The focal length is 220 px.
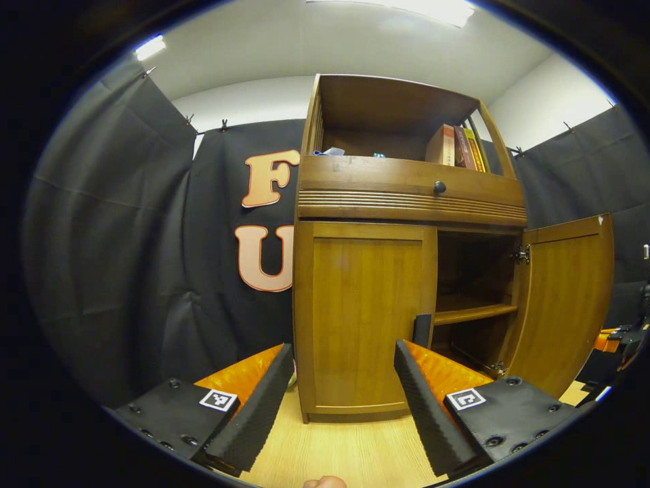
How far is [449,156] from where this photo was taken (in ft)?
1.890

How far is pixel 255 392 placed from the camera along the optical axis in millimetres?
78

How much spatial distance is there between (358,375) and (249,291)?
72.8 centimetres

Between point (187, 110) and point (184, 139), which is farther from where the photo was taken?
point (187, 110)

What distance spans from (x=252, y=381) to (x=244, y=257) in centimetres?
93.9

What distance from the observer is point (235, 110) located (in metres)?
1.181

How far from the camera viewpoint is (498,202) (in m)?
0.397

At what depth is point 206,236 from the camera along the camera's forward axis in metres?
0.938

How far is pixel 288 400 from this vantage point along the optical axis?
21.02 inches

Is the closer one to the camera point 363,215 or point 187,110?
point 363,215

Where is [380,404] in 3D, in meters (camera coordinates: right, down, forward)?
(0.123, 0.438, 0.369)

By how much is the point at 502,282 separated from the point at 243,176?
3.928ft

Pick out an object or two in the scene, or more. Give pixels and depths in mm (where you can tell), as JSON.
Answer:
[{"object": "brown wooden double-door shoe cabinet", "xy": [411, 204], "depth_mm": 408}, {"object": "dark vertical handle", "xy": [422, 329], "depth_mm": 357}, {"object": "small round dark knob", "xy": [439, 186], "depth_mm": 390}, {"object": "pale wood-grain bench", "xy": [343, 451]}]

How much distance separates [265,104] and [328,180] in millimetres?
1297

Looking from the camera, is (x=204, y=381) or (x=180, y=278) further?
(x=180, y=278)

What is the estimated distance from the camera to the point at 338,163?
0.433 metres

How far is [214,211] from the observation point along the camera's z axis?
0.980m

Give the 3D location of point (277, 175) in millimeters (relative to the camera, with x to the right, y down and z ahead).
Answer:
(-238, -381, 998)
